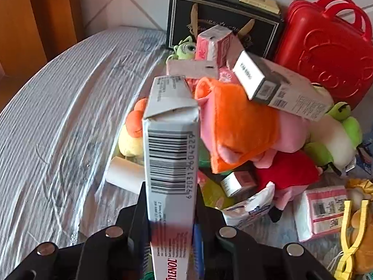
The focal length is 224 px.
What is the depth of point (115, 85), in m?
0.50
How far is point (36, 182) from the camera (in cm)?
35.2
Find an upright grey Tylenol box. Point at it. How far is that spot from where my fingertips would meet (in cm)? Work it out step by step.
Where the fingertips would meet: pixel (168, 191), depth ≈ 13.1 cm
Upright grey Tylenol box: pixel (169, 163), depth ≈ 7.3 cm
Forward = object depth - fingertip depth = 7.3 - 13.1 = -5.8 cm
Right of the fingertips ≈ 0.1 cm
Down from the fingertips ≈ -2.5 cm
Distance = sqrt(forward^2 + right^2 + down^2) = sqrt((-5.8)^2 + 0.1^2 + (-2.5)^2) = 6.3 cm
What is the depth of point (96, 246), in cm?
6.8
